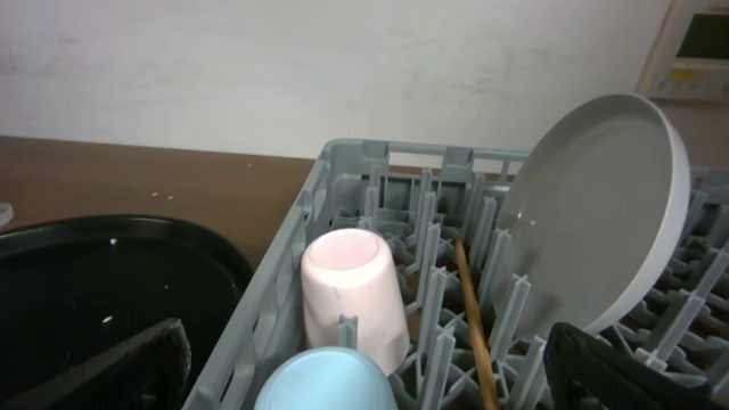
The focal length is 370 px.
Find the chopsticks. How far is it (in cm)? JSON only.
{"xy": [473, 313], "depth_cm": 29.8}
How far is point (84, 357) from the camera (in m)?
0.28
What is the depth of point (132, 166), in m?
0.59
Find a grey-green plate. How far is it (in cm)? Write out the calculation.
Location: (598, 216)
Edge pixels: (524, 335), (656, 107)
Apparent size = √((656 − 524)² + (335 − 107)²) = 263 px
Physical size ≈ 17.8 cm
Depth = focal length × physical size / apparent size = 370 × 17.8 / 263 = 25.0 cm
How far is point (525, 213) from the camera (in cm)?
34.1
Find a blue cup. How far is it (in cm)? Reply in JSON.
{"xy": [325, 385], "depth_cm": 15.2}
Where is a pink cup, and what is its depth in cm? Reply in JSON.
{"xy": [354, 286], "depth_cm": 21.4}
